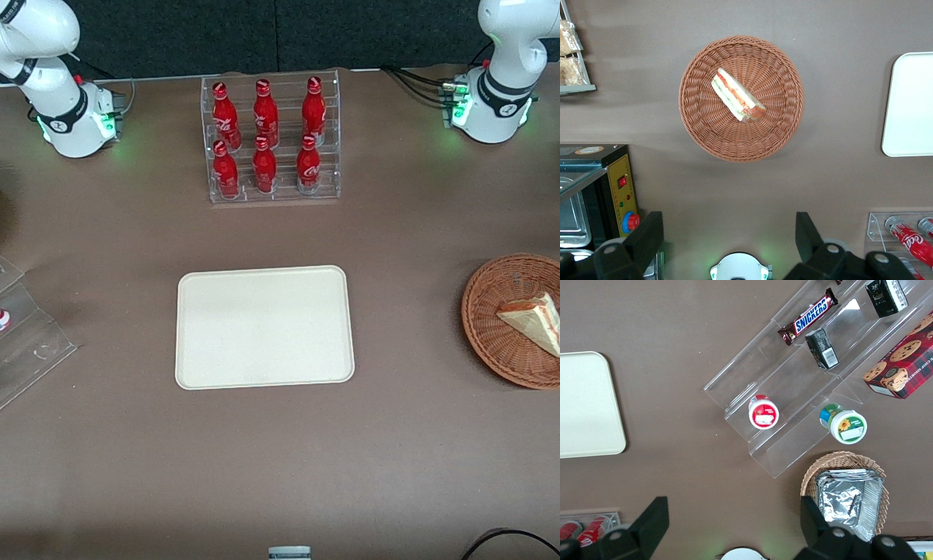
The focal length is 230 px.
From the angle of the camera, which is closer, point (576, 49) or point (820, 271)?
point (820, 271)

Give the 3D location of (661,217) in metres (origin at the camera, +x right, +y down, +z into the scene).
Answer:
(-0.058, 0.049, 0.150)

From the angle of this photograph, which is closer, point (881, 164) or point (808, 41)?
point (808, 41)

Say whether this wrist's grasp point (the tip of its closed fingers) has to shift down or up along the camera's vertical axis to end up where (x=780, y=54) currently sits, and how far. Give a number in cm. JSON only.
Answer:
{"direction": "up", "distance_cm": 24.7}

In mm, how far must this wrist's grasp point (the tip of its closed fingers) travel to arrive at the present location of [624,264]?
81

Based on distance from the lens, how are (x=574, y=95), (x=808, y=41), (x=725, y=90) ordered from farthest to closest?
(x=574, y=95) → (x=808, y=41) → (x=725, y=90)

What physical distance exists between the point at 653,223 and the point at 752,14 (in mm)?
528

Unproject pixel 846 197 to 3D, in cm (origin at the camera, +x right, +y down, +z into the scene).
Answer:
(28.8, 15.8, 66.0)

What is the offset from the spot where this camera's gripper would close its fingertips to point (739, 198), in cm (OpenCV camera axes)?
(-1.4, 11.1, 50.2)

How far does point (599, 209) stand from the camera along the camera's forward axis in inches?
20.59

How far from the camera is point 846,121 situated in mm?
596

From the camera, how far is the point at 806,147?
61.8 cm

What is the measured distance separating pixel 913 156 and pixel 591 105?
2.894 ft

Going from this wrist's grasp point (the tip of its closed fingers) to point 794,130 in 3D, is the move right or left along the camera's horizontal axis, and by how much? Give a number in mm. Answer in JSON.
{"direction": "right", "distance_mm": 123}

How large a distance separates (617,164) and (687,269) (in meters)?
0.428

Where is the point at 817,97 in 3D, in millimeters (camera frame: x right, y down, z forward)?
(179, -116, 579)

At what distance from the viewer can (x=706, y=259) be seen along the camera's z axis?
73.1cm

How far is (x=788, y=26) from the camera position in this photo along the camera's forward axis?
20.95 inches

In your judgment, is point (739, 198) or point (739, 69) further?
point (739, 198)

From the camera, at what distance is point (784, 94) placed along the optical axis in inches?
22.15

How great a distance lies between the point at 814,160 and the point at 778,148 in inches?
5.26

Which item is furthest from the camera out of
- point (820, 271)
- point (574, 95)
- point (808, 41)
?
point (574, 95)

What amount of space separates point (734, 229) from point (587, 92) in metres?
0.559

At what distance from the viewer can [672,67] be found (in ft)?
1.842

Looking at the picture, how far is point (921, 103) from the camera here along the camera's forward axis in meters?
0.578

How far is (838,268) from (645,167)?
64.0 cm

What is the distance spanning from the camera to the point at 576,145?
0.609 meters
